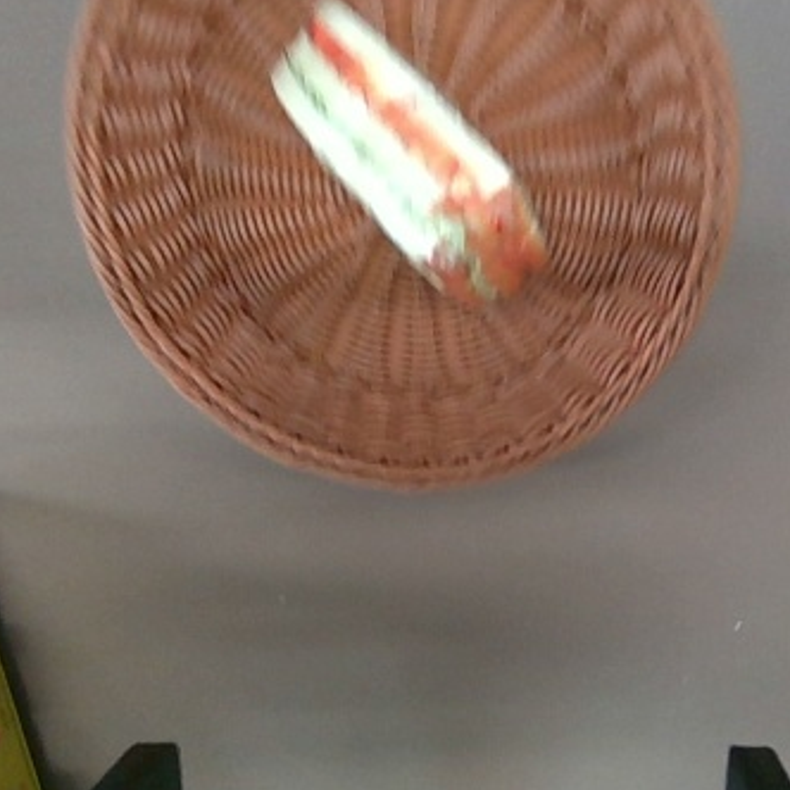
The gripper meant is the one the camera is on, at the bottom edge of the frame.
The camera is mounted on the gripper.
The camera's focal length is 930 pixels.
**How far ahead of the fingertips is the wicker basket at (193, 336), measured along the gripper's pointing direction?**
299 millimeters

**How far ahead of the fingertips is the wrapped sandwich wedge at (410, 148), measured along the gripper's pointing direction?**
225 millimeters

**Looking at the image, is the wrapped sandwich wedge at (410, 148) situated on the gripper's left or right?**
left

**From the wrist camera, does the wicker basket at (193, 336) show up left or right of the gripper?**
left

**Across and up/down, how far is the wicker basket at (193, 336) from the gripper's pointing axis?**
149 millimeters to the left and 66 millimeters up

